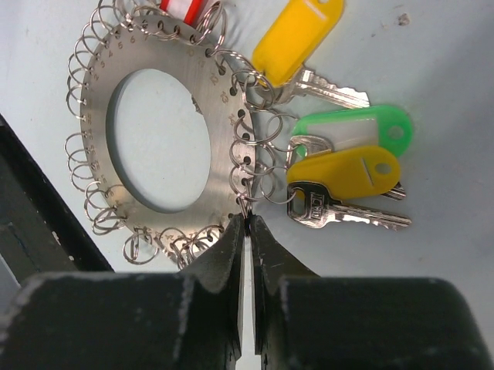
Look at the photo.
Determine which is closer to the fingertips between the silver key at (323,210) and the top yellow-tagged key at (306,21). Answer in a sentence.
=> Pretty sure it's the silver key.
